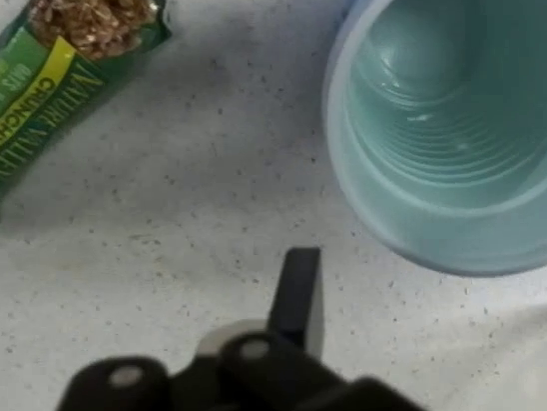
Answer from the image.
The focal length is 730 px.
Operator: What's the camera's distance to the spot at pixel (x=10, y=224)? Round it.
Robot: 34 centimeters
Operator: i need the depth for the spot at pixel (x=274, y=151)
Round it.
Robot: 32 centimeters
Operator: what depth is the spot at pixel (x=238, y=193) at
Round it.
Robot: 33 centimeters
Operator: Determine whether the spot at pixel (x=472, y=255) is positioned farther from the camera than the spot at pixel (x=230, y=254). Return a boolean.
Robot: false
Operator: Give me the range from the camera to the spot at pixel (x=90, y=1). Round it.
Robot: 28 centimeters
